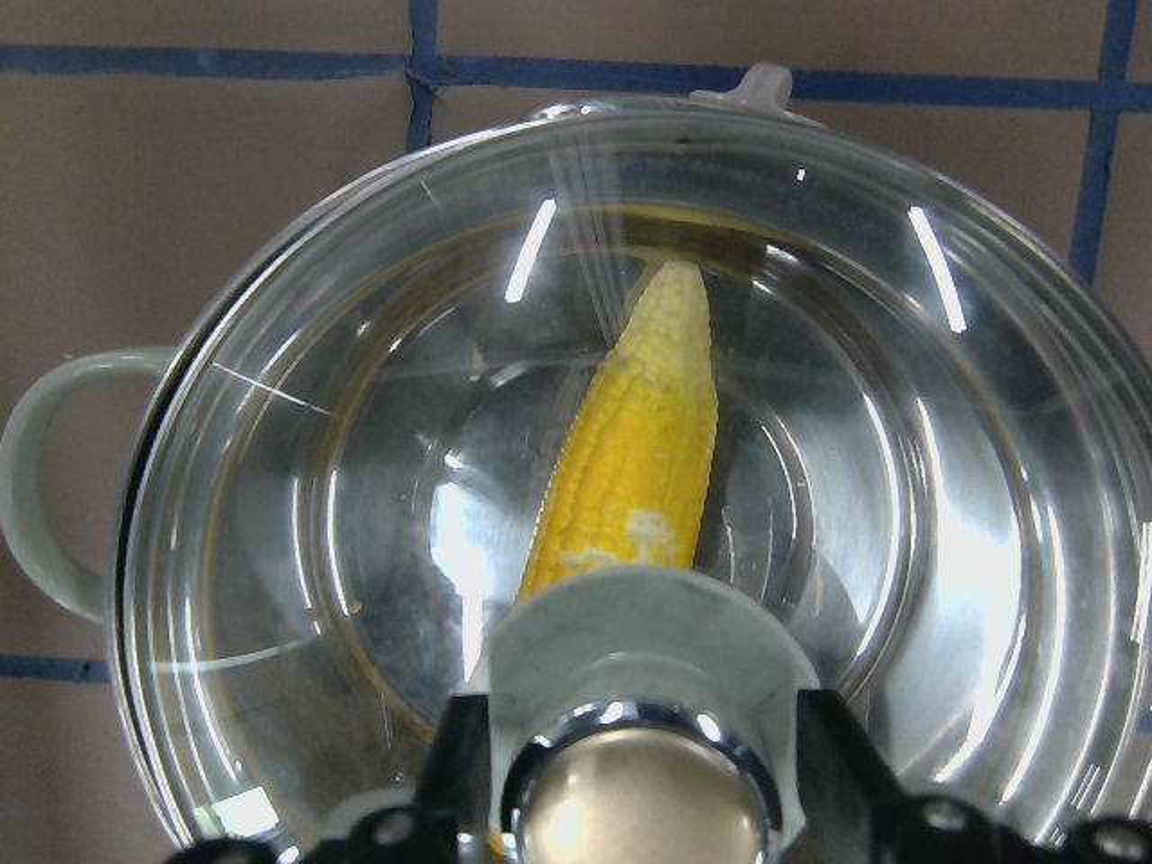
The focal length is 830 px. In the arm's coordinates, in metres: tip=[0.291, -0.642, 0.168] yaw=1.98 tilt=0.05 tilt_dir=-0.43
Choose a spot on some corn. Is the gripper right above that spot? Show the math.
Corn: pixel (630, 477)
Where the gripper would land: (643, 739)
Offset right in the picture ≈ -0.001 m
Offset up in the picture ≈ 0.038 m
Picture right, in the arm's axes = (cos(yaw), sin(yaw)) = (cos(1.98), sin(1.98)) = (-0.398, 0.917)
Picture up, in the arm's axes = (-sin(yaw), cos(yaw)) = (-0.917, -0.398)
Move = offset right × picture right + offset up × picture up = -0.001 × (-0.398, 0.917) + 0.038 × (-0.917, -0.398) = (-0.034, -0.016) m
Goal = tip + move = (0.291, -0.642) + (-0.034, -0.016) = (0.257, -0.658) m
Distance to move = √((-0.034)² + (-0.016)²) = 0.038 m
Lined up (within 0.02 m)? 0.038 ≥ 0.02, so no
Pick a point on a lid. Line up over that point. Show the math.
Lid: pixel (929, 494)
Where the gripper would land: (643, 739)
Offset right in the picture ≈ 0.091 m
Offset up in the picture ≈ 0.026 m
Picture right, in the arm's axes = (cos(yaw), sin(yaw)) = (cos(1.98), sin(1.98)) = (-0.398, 0.917)
Picture up, in the arm's axes = (-sin(yaw), cos(yaw)) = (-0.917, -0.398)
Move = offset right × picture right + offset up × picture up = 0.091 × (-0.398, 0.917) + 0.026 × (-0.917, -0.398) = (-0.060, 0.073) m
Goal = tip + move = (0.291, -0.642) + (-0.060, 0.073) = (0.231, -0.569) m
Distance to move = √((-0.060)² + 0.073²) = 0.094 m
Lined up to begin with (within 0.02 m)? 0.094 ≥ 0.02, so no
